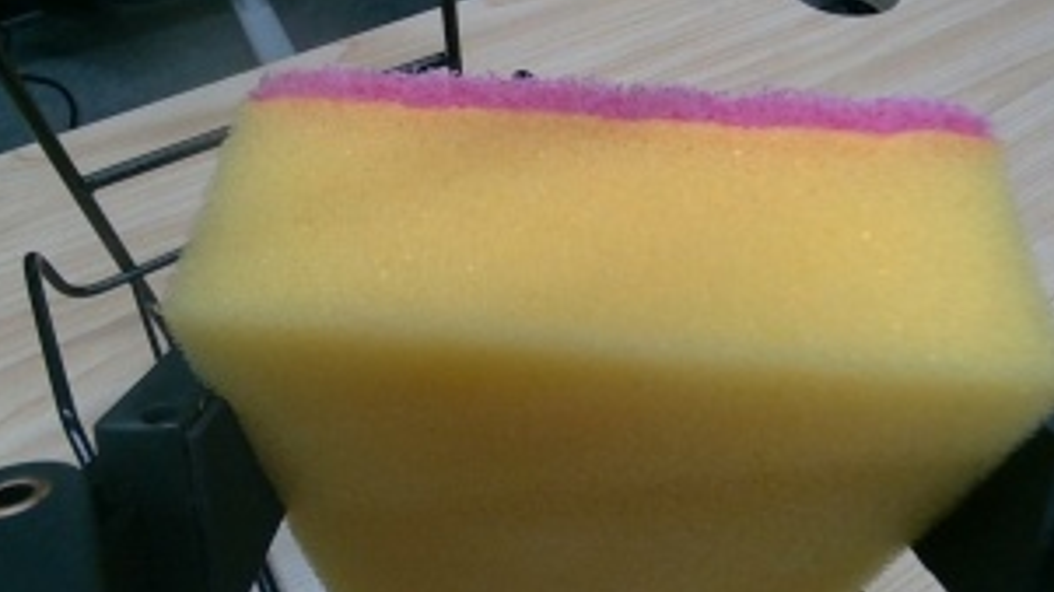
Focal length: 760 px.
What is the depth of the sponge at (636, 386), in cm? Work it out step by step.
Actual size ≈ 5.9 cm
Opposite edges: (194, 363), (1051, 409)
Size in the image = √((1051 − 194)² + (409 − 363)²) = 858 px
Distance = focal length × actual size ÷ size in the image = 760 × 5.9 ÷ 858 = 5.2 cm
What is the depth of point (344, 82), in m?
0.062
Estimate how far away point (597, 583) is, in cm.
8.2
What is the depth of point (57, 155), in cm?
17.9
